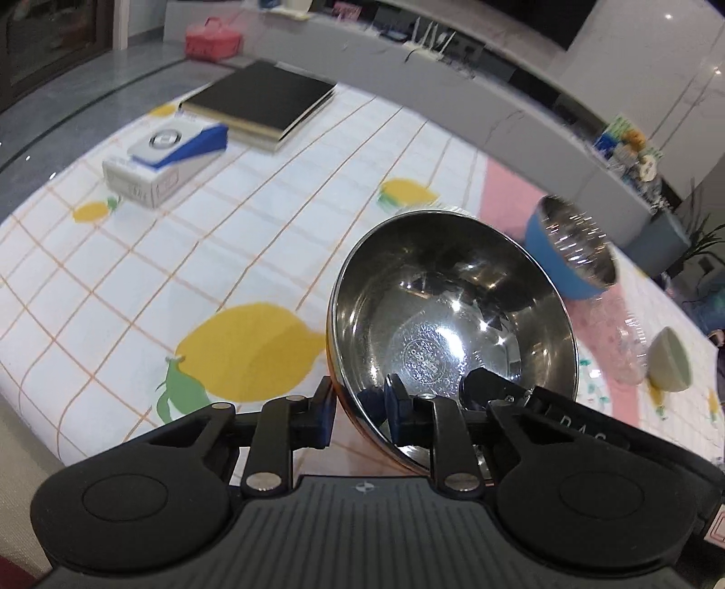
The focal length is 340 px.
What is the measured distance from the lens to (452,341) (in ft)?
0.585

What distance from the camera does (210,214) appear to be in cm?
25.9

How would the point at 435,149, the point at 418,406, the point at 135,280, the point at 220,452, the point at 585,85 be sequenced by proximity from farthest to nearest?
the point at 585,85 > the point at 435,149 > the point at 135,280 > the point at 418,406 > the point at 220,452

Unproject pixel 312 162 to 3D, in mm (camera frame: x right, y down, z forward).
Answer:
(-54, -148, 337)

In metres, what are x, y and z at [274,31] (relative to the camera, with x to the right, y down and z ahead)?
(-0.446, -1.354, 1.252)

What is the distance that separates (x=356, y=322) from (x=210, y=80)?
1.551m

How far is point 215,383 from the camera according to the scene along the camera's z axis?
0.191 meters

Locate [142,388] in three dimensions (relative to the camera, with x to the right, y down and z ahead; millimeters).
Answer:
(-137, 53, 172)

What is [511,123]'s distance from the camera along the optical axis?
129.0 cm

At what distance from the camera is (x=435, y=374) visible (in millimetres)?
169

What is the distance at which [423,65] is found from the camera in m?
1.225

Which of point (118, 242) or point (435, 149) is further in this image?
point (435, 149)

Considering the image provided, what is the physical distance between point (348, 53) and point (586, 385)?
5.325ft

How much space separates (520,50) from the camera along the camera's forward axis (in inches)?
45.98

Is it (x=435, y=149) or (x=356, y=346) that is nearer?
(x=356, y=346)

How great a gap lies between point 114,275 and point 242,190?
138 millimetres

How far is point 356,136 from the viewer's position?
15.58 inches

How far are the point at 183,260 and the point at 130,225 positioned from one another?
6.6 centimetres

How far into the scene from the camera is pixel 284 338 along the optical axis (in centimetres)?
22.3

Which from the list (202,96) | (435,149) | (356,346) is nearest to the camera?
(356,346)

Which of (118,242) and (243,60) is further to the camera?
(243,60)

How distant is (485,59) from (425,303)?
5.751 ft

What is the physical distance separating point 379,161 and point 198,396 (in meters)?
0.317
